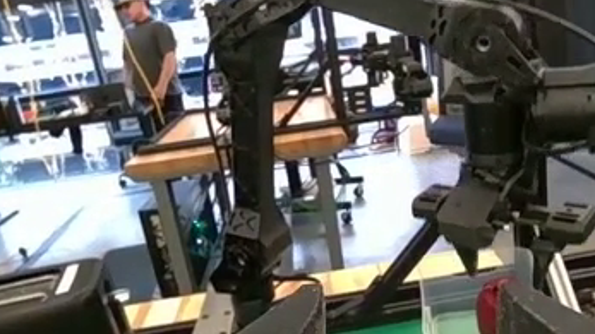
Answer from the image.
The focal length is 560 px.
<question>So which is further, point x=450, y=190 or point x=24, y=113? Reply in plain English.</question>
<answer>That's point x=24, y=113.</answer>
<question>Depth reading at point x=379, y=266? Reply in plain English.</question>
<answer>About 853 millimetres.</answer>
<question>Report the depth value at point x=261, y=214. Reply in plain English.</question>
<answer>I'd say 667 millimetres.</answer>
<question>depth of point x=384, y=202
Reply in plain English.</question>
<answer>3649 millimetres from the camera.</answer>
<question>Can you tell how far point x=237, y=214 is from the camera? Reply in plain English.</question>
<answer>That's 679 millimetres.</answer>
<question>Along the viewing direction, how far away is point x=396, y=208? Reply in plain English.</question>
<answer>About 3539 millimetres.</answer>
